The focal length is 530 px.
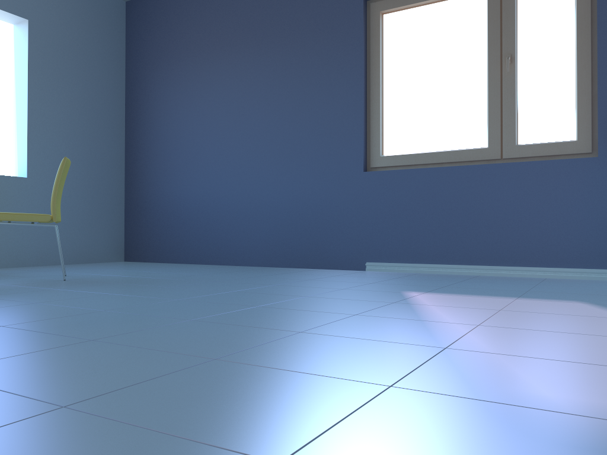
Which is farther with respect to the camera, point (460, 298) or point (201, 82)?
point (201, 82)

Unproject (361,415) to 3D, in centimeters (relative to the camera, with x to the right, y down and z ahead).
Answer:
(8, 27, 76)

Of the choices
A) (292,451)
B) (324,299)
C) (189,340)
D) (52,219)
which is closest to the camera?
(292,451)

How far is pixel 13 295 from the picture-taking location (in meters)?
2.23

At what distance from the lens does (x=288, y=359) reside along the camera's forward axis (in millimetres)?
1096

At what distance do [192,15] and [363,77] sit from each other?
1.81m

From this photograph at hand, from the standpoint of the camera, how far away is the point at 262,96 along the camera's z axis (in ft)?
13.9

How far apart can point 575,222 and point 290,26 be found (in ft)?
8.24

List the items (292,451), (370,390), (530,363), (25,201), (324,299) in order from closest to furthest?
(292,451) → (370,390) → (530,363) → (324,299) → (25,201)

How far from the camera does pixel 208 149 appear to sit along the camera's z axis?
178 inches

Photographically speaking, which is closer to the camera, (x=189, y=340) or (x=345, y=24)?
(x=189, y=340)

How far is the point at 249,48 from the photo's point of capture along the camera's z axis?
4310 mm

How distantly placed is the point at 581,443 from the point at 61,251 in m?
3.20

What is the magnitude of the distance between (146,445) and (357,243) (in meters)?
3.21

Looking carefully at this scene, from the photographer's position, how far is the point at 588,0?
3116mm

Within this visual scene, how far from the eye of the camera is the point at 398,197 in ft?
12.0

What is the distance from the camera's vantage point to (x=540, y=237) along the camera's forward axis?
3.19m

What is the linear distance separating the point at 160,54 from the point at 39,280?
2647mm

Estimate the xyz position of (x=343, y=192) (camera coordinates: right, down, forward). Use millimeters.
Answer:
(294, -259, 3863)

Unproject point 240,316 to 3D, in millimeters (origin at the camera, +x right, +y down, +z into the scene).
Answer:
(-200, 284, 1684)

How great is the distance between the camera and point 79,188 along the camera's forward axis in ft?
15.1

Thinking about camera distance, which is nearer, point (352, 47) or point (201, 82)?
point (352, 47)

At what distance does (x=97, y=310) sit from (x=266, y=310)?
1.91 feet
